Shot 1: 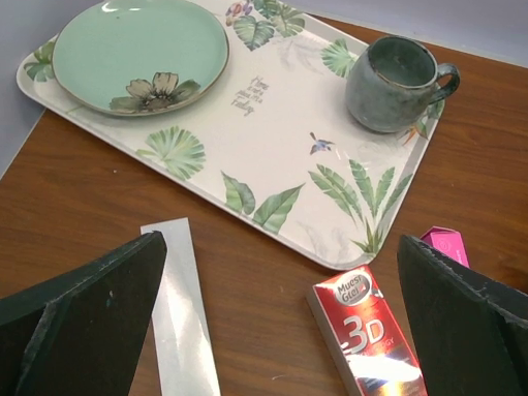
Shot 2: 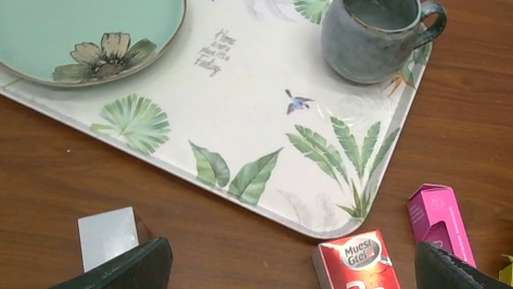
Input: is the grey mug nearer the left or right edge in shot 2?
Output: right
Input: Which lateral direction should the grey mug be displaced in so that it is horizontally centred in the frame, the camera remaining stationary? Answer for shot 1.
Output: left
